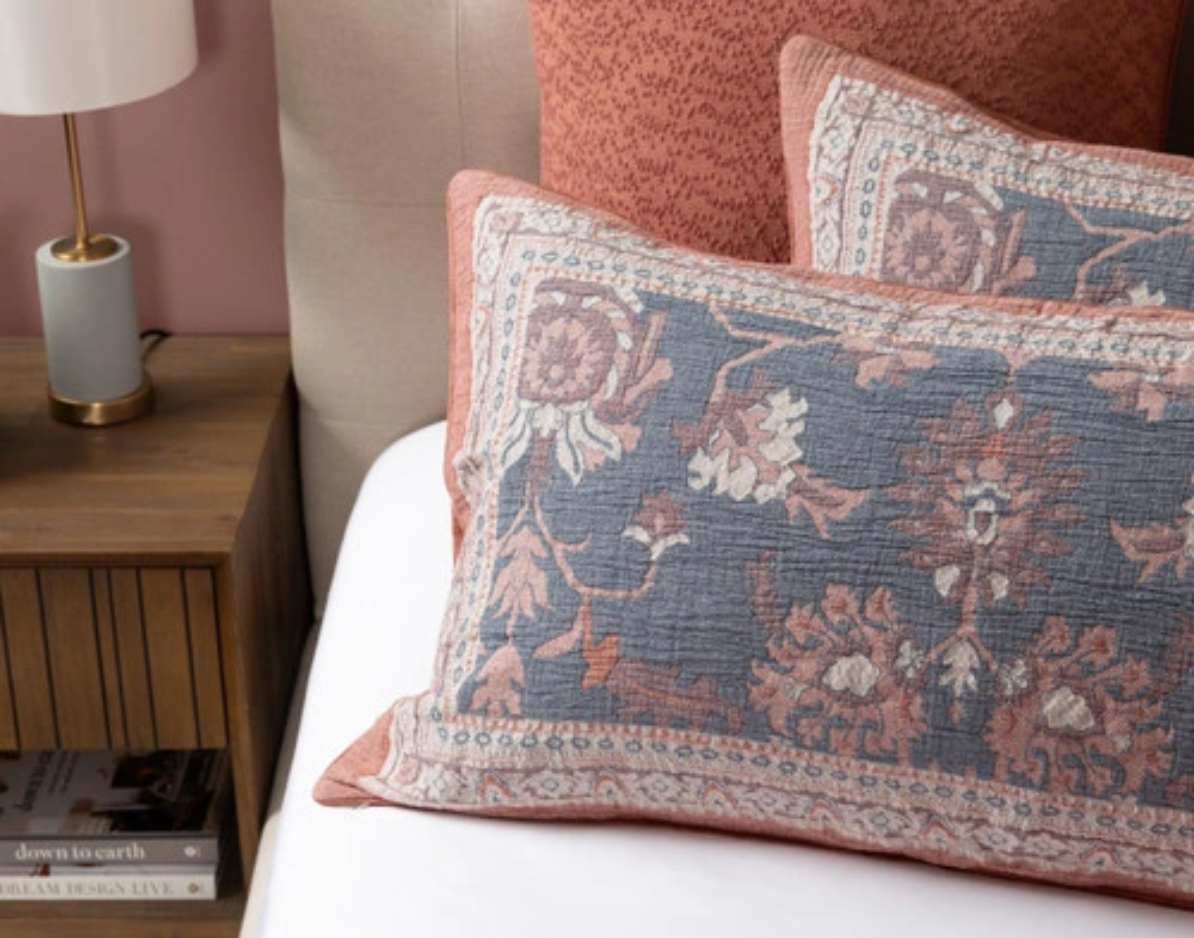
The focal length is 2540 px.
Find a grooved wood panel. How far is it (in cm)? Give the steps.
Position in the image: (72, 657)
Opposite edges: (63, 571), (84, 748)
Size in the image = √((84 − 63)² + (748 − 571)²) = 178 px
Actual size ≈ 16.1 cm
Depth = focal length × actual size ÷ size in the image = 2540 × 16.1 ÷ 178 = 229.7 cm
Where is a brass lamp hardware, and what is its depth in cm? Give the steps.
Position in the image: (82, 235)
Opposite edges: (68, 115), (87, 261)
Size in the image = √((87 − 68)² + (261 − 115)²) = 147 px
Actual size ≈ 13.9 cm
Depth = focal length × actual size ÷ size in the image = 2540 × 13.9 ÷ 147 = 240.2 cm
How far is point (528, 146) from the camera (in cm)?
240.0
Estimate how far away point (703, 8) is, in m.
2.155
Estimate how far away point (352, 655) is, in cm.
216.9
